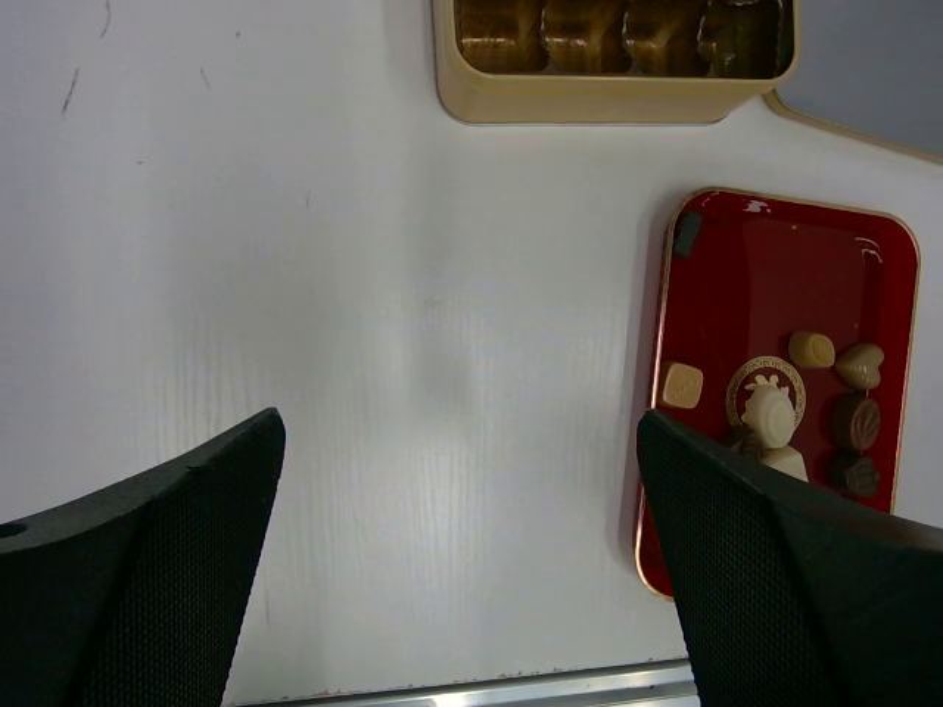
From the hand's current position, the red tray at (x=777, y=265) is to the right.
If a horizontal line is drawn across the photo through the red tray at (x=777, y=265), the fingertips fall below it.
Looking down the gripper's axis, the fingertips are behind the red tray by 18.6 centimeters.
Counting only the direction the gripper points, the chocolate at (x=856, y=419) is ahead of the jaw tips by 11.0 centimeters.
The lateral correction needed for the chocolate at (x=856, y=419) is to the right.
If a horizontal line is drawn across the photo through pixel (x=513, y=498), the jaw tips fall above it.
